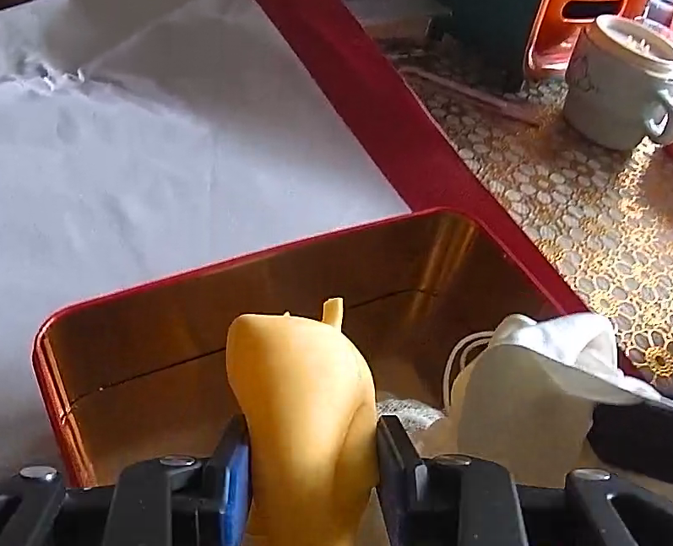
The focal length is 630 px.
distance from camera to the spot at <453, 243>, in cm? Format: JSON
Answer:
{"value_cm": 26.0}
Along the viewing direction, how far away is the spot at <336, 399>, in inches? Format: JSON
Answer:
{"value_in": 5.1}
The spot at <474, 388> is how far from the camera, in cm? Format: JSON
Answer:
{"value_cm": 15.0}
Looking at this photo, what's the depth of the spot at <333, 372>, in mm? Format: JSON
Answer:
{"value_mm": 133}
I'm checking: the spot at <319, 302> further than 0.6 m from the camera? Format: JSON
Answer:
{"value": false}
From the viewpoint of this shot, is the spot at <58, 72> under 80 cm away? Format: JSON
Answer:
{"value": true}
